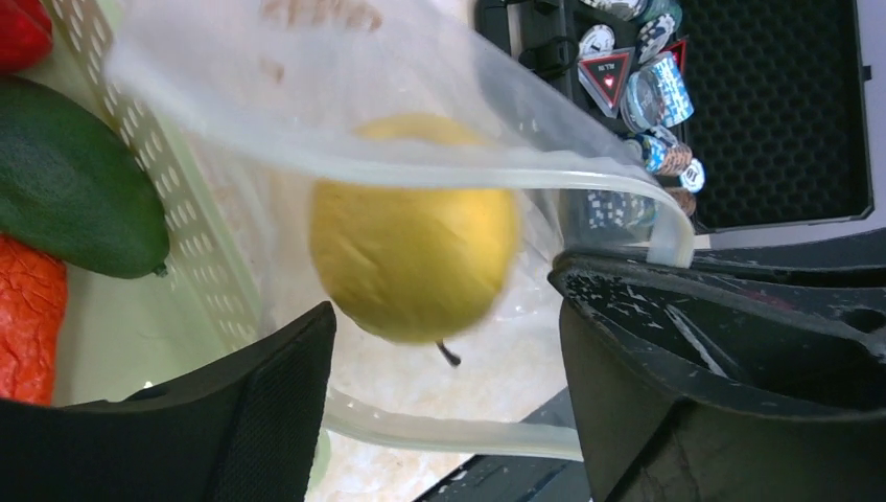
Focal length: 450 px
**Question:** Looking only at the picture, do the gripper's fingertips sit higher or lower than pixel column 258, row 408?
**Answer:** In the picture, the gripper's fingertips appear higher than pixel column 258, row 408.

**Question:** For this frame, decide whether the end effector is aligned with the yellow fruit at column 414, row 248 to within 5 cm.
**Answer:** yes

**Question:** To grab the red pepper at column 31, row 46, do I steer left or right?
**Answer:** Left, I think.

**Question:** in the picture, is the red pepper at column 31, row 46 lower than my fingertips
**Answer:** No.

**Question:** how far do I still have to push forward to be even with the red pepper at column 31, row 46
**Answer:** 9.6 cm ahead.

